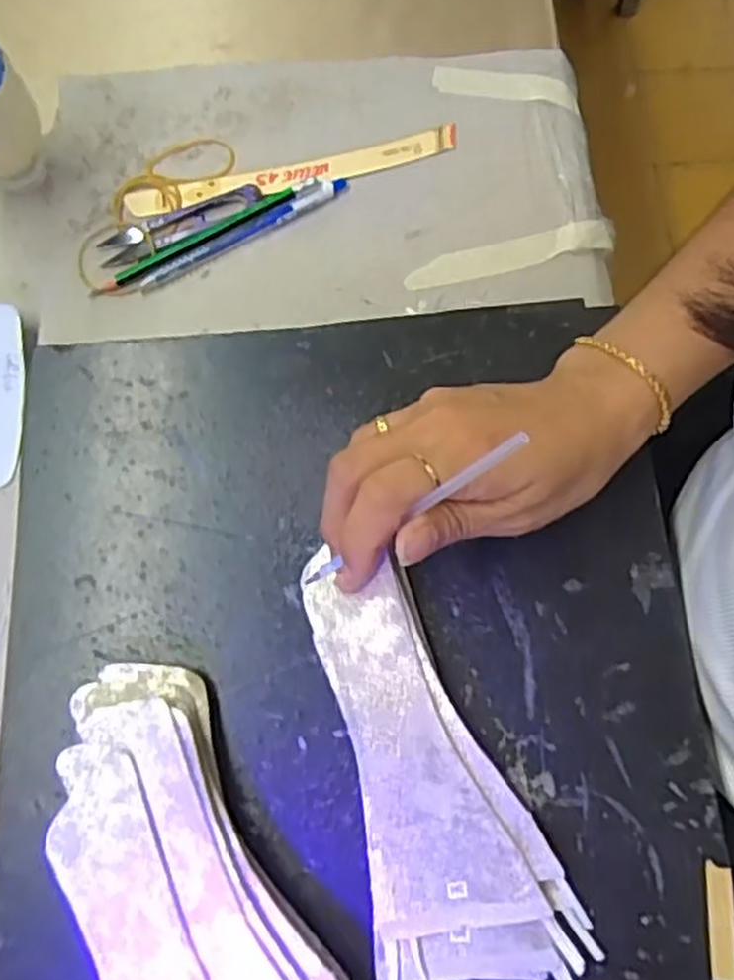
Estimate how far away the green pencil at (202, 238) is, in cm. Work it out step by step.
Opposite edges: (103, 261), (320, 183)
True size across the view ≈ 13.4 cm
Size in the image = √((320 - 103)² + (261 - 183)²) = 231 px
Focal length ≈ 780 px
Distance from the camera = focal length × true size / size in the image = 780 × 13.4 / 231 = 45.2 cm
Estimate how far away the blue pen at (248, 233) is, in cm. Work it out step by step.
Opposite edges: (140, 287), (346, 180)
True size across the view ≈ 13.6 cm
Size in the image = √((346 - 140)² + (287 - 180)²) = 232 px
Distance from the camera = focal length × true size / size in the image = 780 × 13.6 / 232 = 45.7 cm
